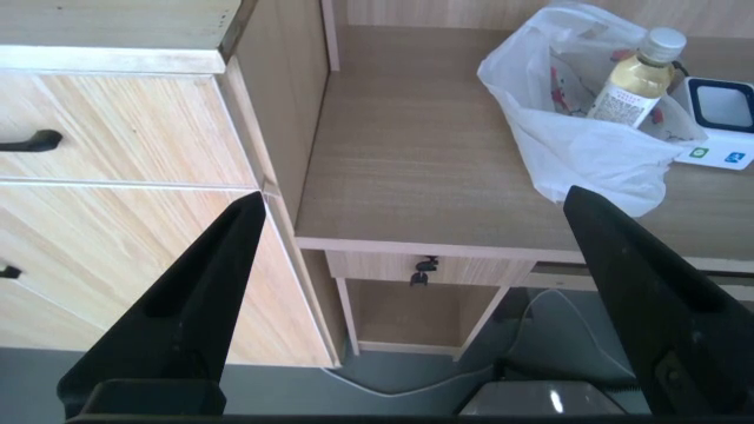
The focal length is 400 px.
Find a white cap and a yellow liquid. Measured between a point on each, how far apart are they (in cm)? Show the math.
White cap: at (663, 42), depth ≈ 39.8 cm
Yellow liquid: at (645, 80), depth ≈ 42.3 cm
Gap across the image ≈ 2.9 cm
Depth gap = 42.3 - 39.8 = 2.5 cm
Straight-line distance = √(gap across the image² + depth gap²) = √(2.9² + 2.5²) = 3.8 cm
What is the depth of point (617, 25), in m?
0.545
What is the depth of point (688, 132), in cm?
46.6
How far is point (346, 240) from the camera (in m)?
0.469
